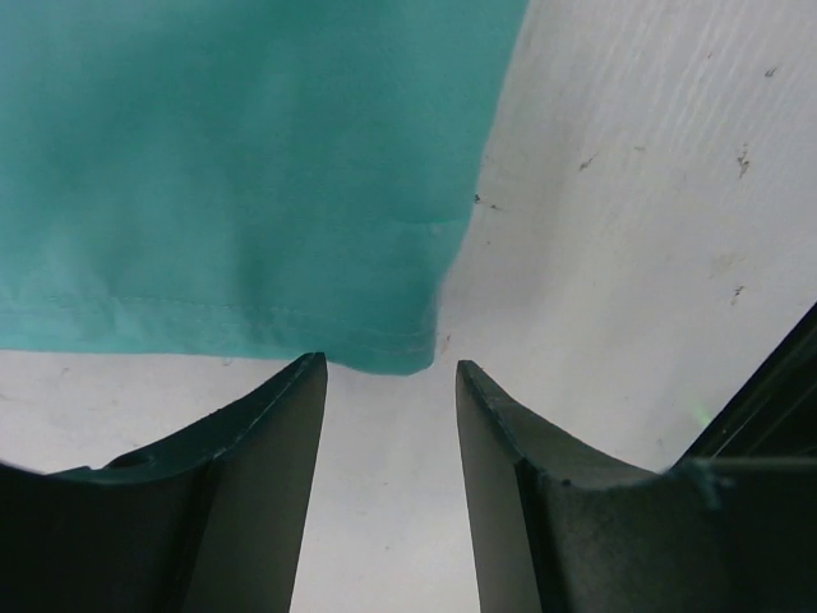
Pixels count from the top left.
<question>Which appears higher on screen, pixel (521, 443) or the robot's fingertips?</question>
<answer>The robot's fingertips</answer>
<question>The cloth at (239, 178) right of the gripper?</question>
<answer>No</answer>
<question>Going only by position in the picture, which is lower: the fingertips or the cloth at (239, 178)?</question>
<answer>The fingertips</answer>
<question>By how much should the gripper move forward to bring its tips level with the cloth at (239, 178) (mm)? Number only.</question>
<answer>25</answer>
